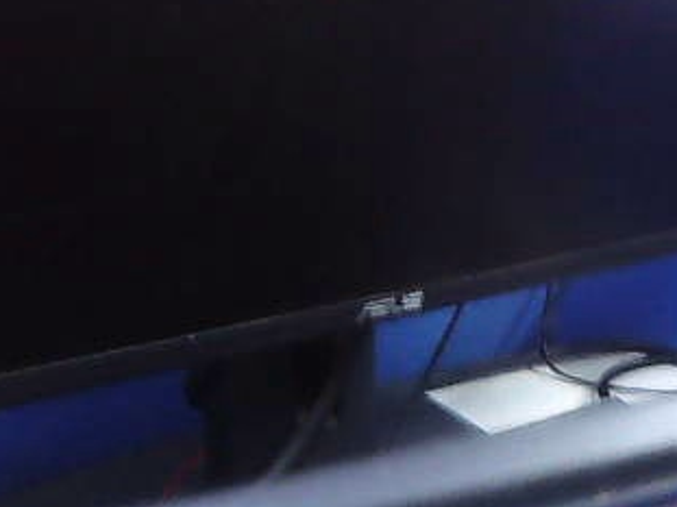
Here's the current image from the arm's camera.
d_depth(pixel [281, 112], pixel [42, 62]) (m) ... 0.045
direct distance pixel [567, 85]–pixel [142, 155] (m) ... 0.168
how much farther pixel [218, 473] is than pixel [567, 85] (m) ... 0.062
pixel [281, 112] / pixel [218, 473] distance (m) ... 0.193
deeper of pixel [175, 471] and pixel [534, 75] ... pixel [175, 471]
